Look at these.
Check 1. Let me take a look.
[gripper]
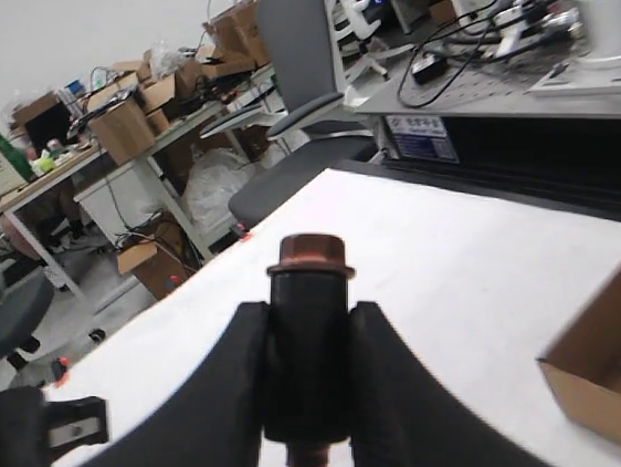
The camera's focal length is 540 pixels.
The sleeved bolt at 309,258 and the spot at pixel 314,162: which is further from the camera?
the spot at pixel 314,162
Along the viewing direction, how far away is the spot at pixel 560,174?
519 millimetres
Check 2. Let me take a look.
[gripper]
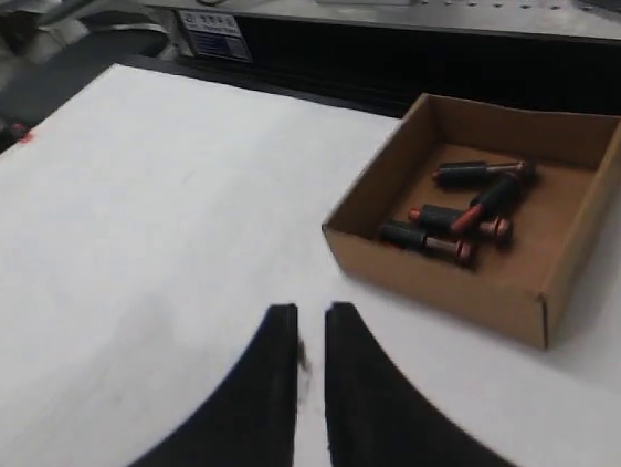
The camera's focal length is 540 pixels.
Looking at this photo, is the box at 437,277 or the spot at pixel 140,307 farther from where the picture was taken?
the spot at pixel 140,307
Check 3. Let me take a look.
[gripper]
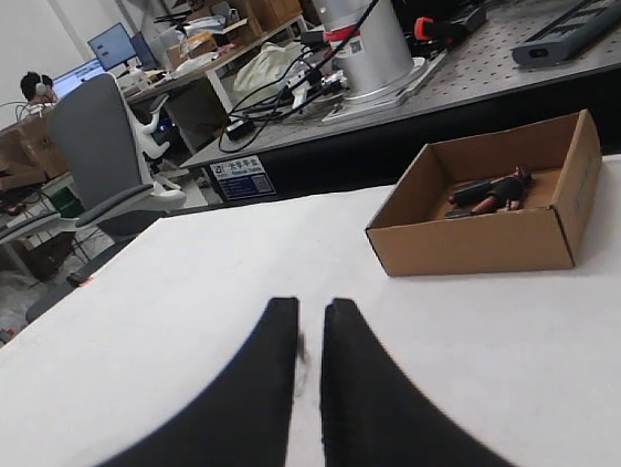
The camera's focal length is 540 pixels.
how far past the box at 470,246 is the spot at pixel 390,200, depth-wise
61 millimetres
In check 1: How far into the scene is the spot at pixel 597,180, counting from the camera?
486 millimetres
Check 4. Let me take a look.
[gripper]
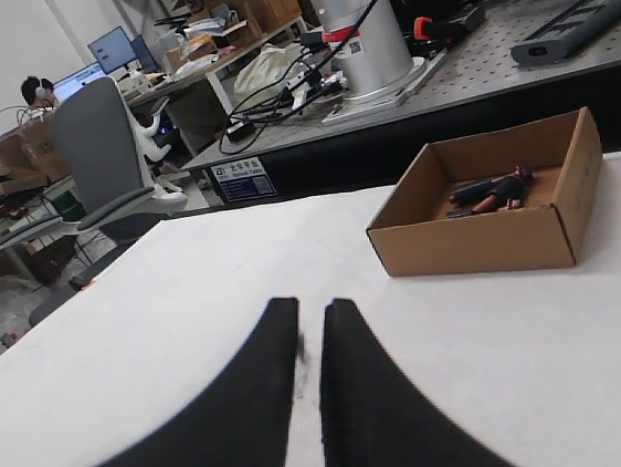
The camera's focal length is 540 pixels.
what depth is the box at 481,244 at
394 millimetres
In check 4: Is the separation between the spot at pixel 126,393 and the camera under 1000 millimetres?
yep
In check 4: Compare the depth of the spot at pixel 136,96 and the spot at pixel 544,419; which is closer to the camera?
the spot at pixel 544,419
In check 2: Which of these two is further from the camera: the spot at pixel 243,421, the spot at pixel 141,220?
the spot at pixel 141,220
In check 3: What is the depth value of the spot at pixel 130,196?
1332 millimetres
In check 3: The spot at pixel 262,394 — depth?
88 millimetres
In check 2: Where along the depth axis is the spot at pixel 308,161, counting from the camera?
547 millimetres
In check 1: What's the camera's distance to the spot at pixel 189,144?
2375 millimetres
